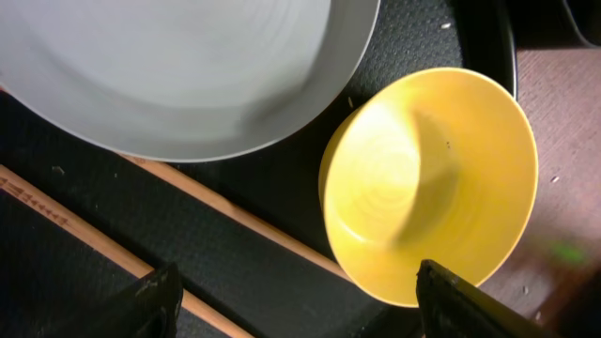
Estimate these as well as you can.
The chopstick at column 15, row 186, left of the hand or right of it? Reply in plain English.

Going by the photo, left.

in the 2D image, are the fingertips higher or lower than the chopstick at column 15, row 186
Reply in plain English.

In the 2D image, the fingertips appear lower than the chopstick at column 15, row 186.

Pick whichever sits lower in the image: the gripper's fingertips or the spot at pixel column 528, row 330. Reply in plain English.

The spot at pixel column 528, row 330 is lower in the image.

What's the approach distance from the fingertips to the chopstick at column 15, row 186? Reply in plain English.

Estimated 2.1 inches.

